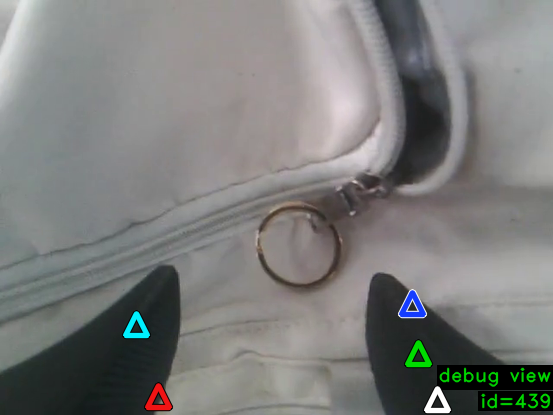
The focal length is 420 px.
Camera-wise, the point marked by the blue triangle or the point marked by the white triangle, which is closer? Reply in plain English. That's the point marked by the white triangle.
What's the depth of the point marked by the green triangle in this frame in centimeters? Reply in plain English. 8.5cm.
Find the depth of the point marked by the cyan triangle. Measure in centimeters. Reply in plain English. Roughly 8.6cm from the viewpoint.
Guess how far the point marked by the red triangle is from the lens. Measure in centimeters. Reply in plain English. It's about 10.3cm away.
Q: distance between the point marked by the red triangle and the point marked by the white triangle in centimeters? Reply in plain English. Estimated: 6.4cm.
